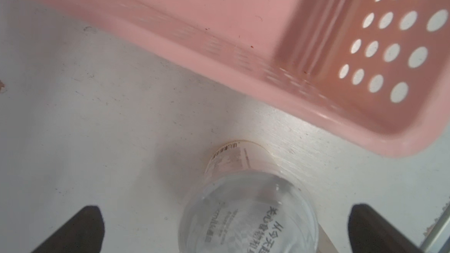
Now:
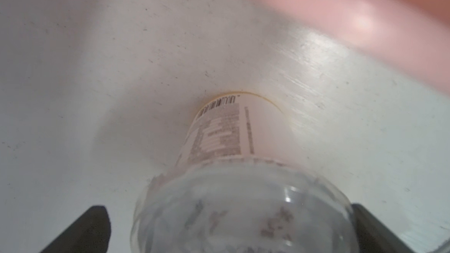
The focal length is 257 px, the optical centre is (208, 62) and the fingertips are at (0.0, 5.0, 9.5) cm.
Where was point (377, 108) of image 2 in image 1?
[329, 152]
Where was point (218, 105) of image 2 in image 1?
[225, 149]
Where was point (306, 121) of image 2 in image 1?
[283, 162]
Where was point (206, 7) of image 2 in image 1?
[212, 87]
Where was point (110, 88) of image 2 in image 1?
[146, 143]
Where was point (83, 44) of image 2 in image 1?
[130, 112]
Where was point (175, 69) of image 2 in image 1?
[191, 128]
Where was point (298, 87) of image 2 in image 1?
[274, 138]
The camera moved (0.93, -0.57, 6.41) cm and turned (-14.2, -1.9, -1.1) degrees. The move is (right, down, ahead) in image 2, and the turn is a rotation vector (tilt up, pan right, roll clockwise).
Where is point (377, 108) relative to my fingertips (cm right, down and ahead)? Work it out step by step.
Same point in image 1: (329, 152)
Lens distortion: small
With the camera's turn undone = (329, 152) rotated by (14.2, 1.9, 1.1) degrees = (332, 88)
Parallax in x = 332 - 377 = -45 px
Pixels from centre = 332 - 208 = 124 px
Depth = (focal length · move right - pixels from centre · move ahead) / parallax = (257 · 0.93 - 124 · 6.41) / (-45) = (239.01 - 794.84) / (-45) = -555.83 / (-45) = 12.4 cm
Right of the camera ≈ 8.1 cm
Down from the camera ≈ 2.0 cm
Offset = (right, down, depth) - fingertips = (8.1, 2.0, 12.4) - (0.0, 5.0, 9.5) = (8.1, -3.0, 2.9) cm
Between the fingers? no
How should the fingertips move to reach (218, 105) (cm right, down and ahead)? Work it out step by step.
Same point in image 1: (225, 149)
Lens distortion: small, but non-square pixels can throw off triangulation
Depth by eye ≈ 11.5 cm
Right of the camera = (x - centre x) · depth / focal length = (218 - 208) · 11.5 / 257 = 0.4 cm
Down from the camera = (y - centre y) · depth / focal length = (105 - 62) · 11.5 / 257 = 1.9 cm
Offset = (right, down, depth) - fingertips = (0.4, 1.9, 11.5) - (0.0, 5.0, 9.5) = (0.4, -3.1, 2.0) cm
Between the fingers? no
